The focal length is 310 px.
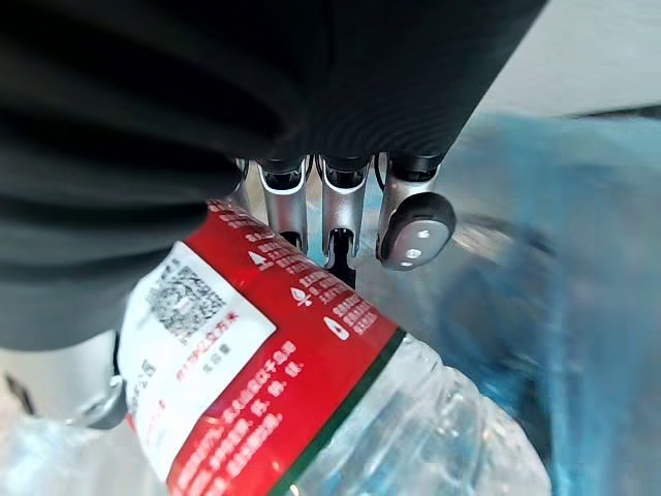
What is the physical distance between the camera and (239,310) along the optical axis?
0.267 ft

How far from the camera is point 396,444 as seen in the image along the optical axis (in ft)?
0.228

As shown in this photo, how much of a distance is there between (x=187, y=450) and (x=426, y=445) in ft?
0.189

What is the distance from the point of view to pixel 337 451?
0.227 feet

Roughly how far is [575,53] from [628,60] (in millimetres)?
37

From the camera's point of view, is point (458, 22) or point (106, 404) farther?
point (106, 404)

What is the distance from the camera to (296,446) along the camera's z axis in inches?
2.72

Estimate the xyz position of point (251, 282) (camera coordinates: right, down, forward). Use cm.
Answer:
(-2.0, 0.6, 8.7)

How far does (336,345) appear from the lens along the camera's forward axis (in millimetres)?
78

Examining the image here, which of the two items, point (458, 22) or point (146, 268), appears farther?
point (146, 268)

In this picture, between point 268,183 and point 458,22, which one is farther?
point 268,183

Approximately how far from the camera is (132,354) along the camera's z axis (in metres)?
0.083

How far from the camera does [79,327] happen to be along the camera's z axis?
6.8 centimetres

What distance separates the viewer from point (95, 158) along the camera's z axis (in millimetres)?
42

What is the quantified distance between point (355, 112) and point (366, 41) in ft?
0.049

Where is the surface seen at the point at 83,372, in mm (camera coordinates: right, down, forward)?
(-60, 28, 77)

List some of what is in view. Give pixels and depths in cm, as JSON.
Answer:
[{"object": "bottle label", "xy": [259, 372], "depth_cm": 7.5}]

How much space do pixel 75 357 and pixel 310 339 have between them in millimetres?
57
